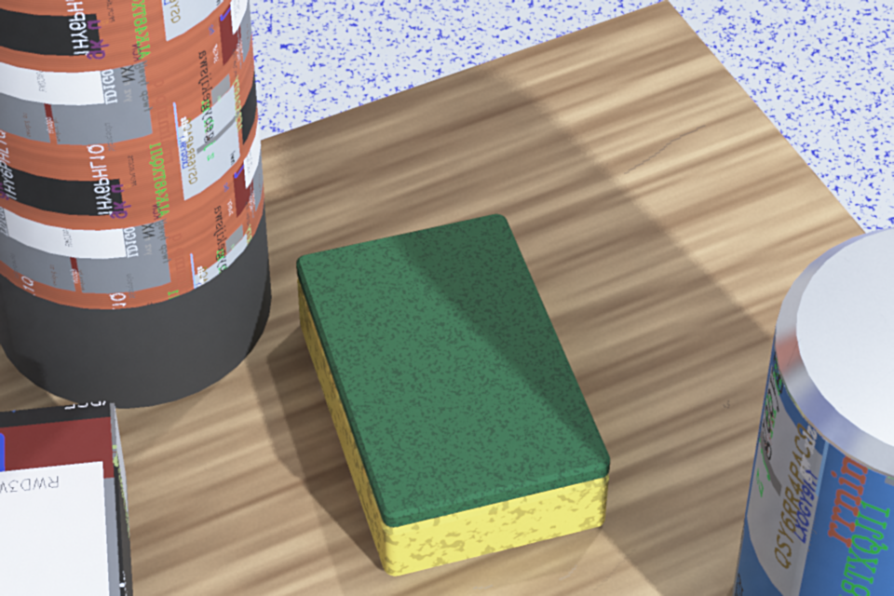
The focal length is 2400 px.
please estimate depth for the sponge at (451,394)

About 60.2 centimeters

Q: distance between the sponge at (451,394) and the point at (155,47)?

About 12.0 centimeters

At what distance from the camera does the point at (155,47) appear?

About 54.5 centimeters

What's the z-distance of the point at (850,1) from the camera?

About 216.4 centimeters

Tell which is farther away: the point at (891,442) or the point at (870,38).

The point at (870,38)

